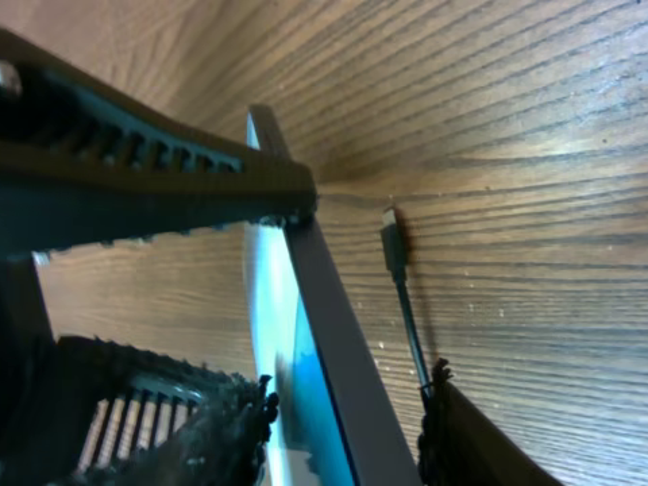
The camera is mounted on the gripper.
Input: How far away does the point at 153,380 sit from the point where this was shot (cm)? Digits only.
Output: 14.4
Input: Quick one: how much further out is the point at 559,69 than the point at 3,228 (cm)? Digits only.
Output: 8.5
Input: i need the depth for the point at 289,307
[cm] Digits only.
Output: 9.1
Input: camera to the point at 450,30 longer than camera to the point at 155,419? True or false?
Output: True
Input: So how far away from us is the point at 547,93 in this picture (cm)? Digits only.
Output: 15.6
